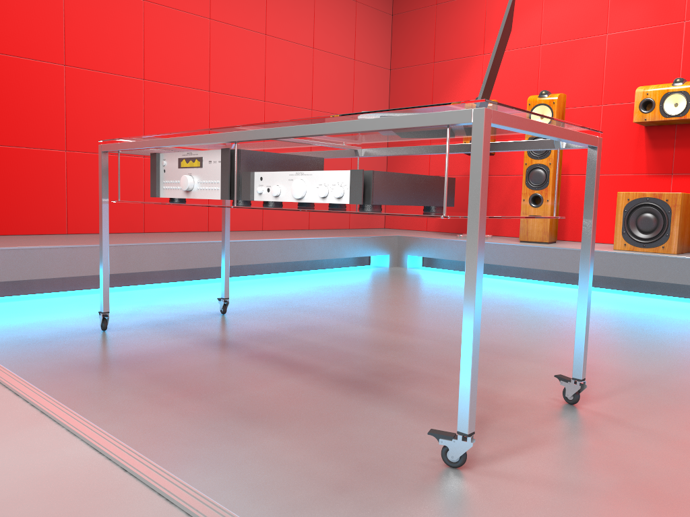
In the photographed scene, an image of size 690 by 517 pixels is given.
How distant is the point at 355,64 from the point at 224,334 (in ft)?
12.2

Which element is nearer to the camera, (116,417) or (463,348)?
(463,348)

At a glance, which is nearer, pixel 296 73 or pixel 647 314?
pixel 647 314

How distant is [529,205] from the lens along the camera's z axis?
4.15 meters

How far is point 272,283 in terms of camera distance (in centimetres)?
358

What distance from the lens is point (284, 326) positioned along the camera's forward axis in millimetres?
2377

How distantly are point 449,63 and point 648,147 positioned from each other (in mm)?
1854

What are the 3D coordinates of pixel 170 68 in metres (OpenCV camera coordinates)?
(-1.17, -1.28, 4.02)

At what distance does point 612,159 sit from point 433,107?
11.9 feet

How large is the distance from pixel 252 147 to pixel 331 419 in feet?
3.77

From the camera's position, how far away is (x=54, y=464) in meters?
0.55

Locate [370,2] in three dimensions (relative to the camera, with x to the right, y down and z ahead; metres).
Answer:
(0.23, -2.30, 5.37)

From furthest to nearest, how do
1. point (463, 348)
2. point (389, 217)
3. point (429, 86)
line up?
1. point (389, 217)
2. point (429, 86)
3. point (463, 348)

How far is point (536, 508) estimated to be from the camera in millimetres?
999

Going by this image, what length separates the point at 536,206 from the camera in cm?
413

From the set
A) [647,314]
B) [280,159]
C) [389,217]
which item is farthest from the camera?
[389,217]

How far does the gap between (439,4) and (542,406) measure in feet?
14.9

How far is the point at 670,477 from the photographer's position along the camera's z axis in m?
1.13

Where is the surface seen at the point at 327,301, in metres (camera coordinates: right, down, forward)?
(-0.09, 0.22, 2.97)

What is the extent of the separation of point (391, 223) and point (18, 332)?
13.1 feet

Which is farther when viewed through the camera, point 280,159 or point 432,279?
point 432,279

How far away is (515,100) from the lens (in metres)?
4.79

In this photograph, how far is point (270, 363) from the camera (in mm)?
1827
